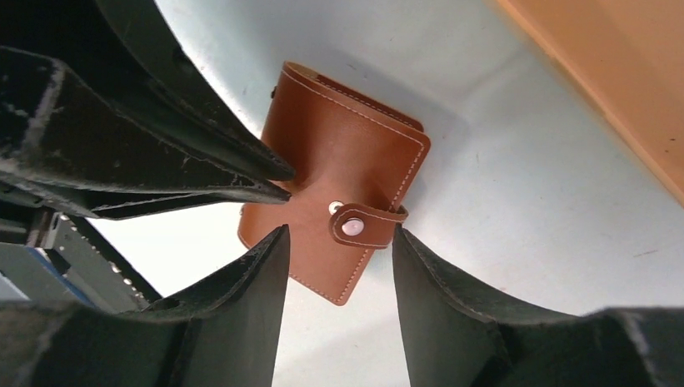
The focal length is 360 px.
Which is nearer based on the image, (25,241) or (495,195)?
(25,241)

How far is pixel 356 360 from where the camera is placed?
0.823 ft

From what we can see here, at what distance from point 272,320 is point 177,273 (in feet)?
0.61

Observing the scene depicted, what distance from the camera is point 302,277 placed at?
196mm

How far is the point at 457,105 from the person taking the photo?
0.536 ft

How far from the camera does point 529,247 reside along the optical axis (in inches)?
7.18

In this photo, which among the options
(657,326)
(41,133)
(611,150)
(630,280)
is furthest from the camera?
(630,280)

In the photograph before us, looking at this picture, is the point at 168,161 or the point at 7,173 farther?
the point at 168,161

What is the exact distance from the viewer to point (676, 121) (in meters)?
0.14

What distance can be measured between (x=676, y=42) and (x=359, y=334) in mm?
217

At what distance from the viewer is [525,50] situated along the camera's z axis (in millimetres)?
147

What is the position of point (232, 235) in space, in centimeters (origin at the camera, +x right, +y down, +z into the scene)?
(-7.1, 2.7, 23.3)

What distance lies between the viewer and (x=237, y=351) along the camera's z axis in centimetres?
7.4

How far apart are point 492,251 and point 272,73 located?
147 mm

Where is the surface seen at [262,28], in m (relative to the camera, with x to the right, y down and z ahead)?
(-0.038, -0.080, 0.173)

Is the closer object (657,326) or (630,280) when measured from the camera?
(657,326)

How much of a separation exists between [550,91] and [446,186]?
6.2cm

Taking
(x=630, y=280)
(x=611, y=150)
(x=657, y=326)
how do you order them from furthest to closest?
1. (x=630, y=280)
2. (x=611, y=150)
3. (x=657, y=326)

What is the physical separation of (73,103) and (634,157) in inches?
7.77

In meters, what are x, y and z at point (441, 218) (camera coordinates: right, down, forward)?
(0.052, 0.013, 0.189)

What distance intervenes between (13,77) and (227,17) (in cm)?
13.0

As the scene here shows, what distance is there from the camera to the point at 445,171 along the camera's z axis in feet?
0.58

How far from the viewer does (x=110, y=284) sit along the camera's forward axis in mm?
289
